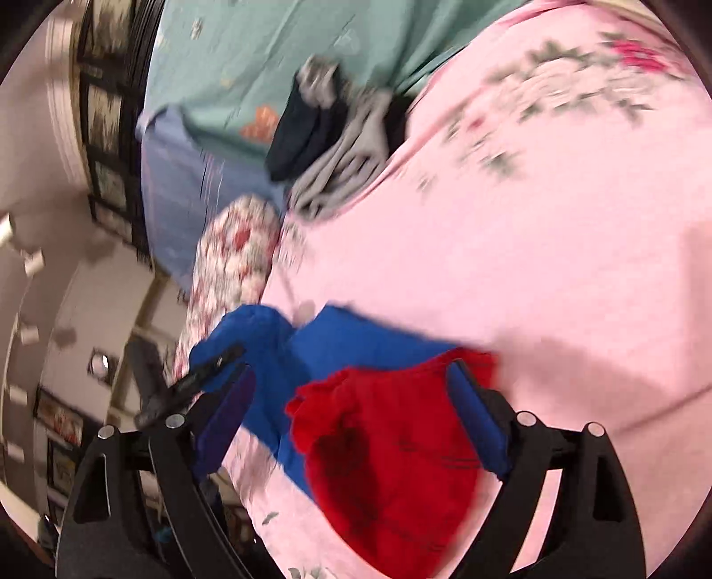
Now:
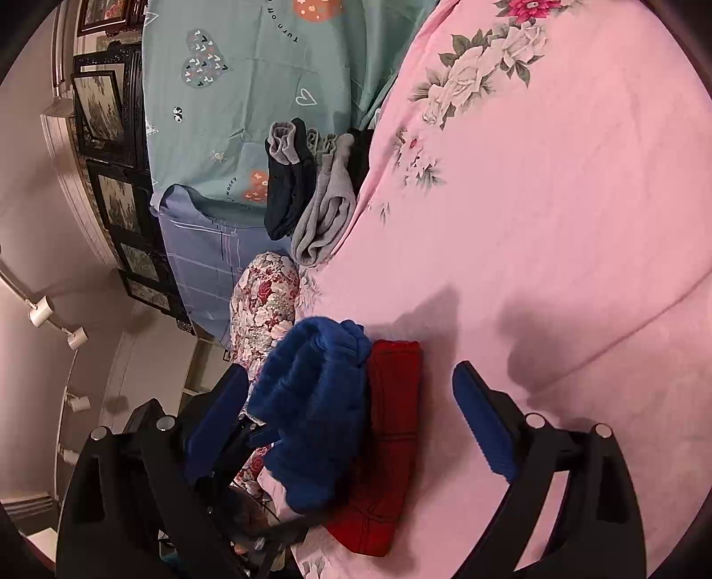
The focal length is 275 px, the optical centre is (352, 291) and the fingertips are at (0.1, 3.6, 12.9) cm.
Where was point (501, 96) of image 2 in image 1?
[604, 121]
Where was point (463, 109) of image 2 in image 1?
[553, 114]
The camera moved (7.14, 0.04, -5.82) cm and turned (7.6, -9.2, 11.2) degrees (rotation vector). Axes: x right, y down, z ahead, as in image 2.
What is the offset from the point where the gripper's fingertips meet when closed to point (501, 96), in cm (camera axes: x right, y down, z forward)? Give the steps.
In image 1: (604, 121)
Lens distortion: too large to triangulate
Estimated depth ~ 16.6 cm
Right of the camera ~ 12.9 cm
Down from the camera ~ -16.8 cm
Offset = (right, down, depth) - fingertips = (12.9, -16.8, 16.6) - (0.1, 3.6, 12.9) = (12.8, -20.4, 3.7) cm
Would the fingertips close on that exact spot? no
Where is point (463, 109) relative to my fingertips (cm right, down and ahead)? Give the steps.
In image 1: (553, 114)
Lens distortion: too large to triangulate
Estimated depth ~ 22.0 cm
Right of the camera ~ 11.4 cm
Down from the camera ~ -18.7 cm
Offset = (right, down, depth) - fingertips = (11.4, -18.7, 22.0) - (0.1, 3.6, 12.9) = (11.3, -22.3, 9.1) cm
Would the fingertips close on that exact spot? no
